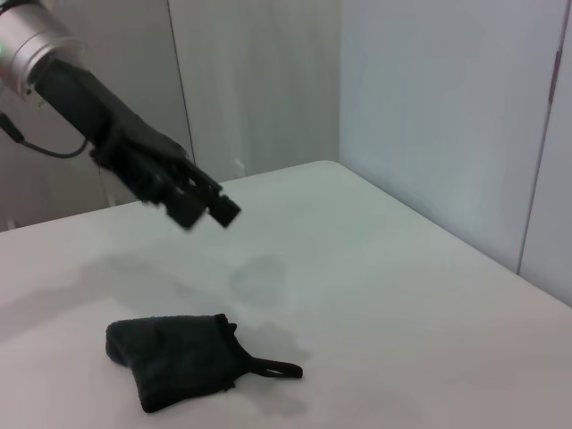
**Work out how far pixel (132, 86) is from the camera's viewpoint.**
1.619 m

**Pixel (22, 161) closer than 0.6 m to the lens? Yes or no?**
no

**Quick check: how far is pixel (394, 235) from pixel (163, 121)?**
1.226 m

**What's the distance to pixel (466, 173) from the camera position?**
0.606 m

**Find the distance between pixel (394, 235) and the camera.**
0.643 m

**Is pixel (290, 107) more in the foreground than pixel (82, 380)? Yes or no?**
no

